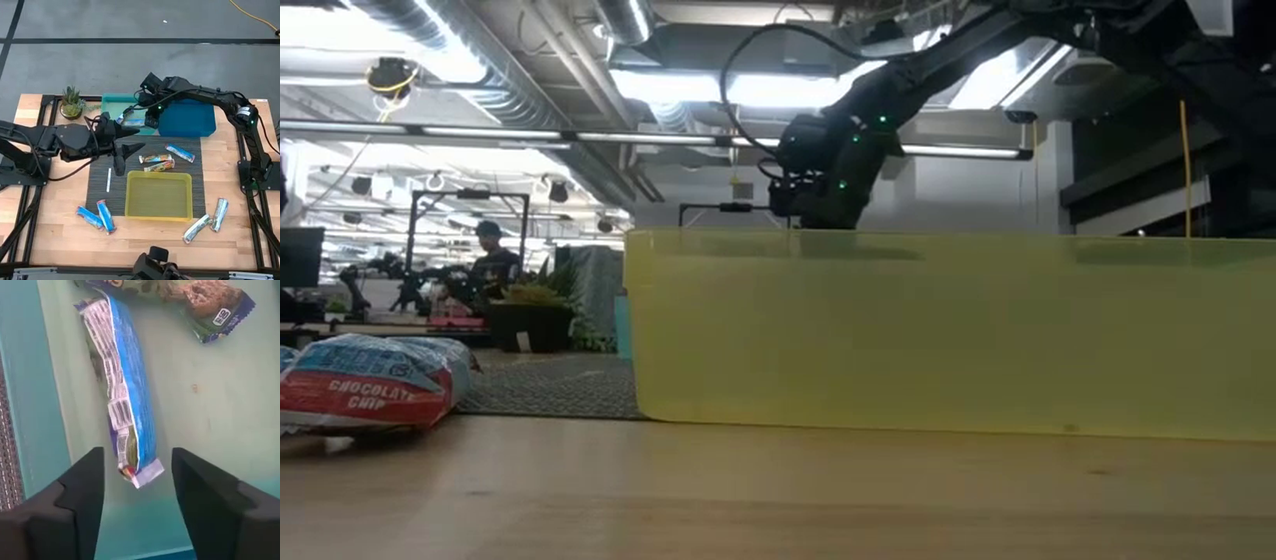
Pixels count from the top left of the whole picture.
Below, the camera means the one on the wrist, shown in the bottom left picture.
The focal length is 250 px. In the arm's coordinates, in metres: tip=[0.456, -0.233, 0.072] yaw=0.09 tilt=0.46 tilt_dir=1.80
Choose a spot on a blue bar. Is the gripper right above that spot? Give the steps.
Blue bar: at (126, 389)
Going straight down, the gripper lands at: (132, 455)
Offset right in the image ≈ -0.003 m
Offset up in the image ≈ 0.039 m
Image right, in the arm's axes = (cos(yaw), sin(yaw)) = (cos(0.09), sin(0.09)) = (0.996, 0.090)
Image up, in the arm's axes = (-sin(yaw), cos(yaw)) = (-0.090, 0.996)
Move = offset right × image right + offset up × image up = -0.003 × (0.996, 0.090) + 0.039 × (-0.090, 0.996) = (-0.006, 0.039) m
Goal = tip + move = (0.456, -0.233) + (-0.006, 0.039) = (0.450, -0.194) m
Length of the move = √((-0.006)² + 0.039²) = 0.039 m
Lined up (within 0.02 m)? 0.039 ≥ 0.02, so no
